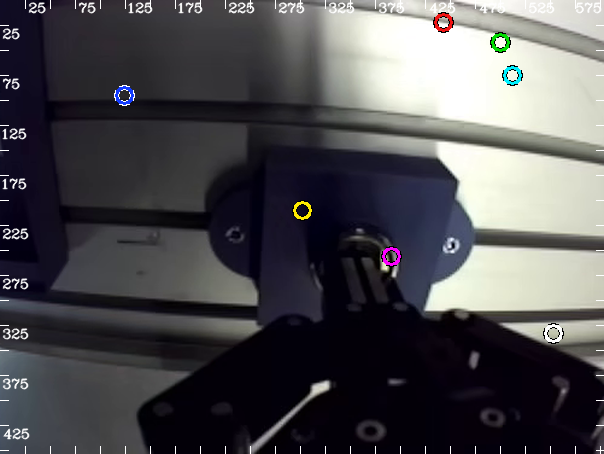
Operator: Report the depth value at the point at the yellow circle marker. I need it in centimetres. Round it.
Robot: The point at the yellow circle marker sits about 17 centimeters away.
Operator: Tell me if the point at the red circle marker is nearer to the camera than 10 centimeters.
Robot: nope
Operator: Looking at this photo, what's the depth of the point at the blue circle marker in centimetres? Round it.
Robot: 17 centimeters.
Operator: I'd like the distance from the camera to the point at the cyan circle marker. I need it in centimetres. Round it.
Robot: Close to 18 centimeters.
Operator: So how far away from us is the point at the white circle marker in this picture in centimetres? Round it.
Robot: That's 25 centimeters.
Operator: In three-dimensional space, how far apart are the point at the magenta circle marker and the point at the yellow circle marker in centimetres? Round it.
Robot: Straight line: 4 centimeters.
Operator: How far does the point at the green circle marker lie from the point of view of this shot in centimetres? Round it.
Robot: The point at the green circle marker sits about 17 centimeters away.
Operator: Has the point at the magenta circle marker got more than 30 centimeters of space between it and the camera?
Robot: nope
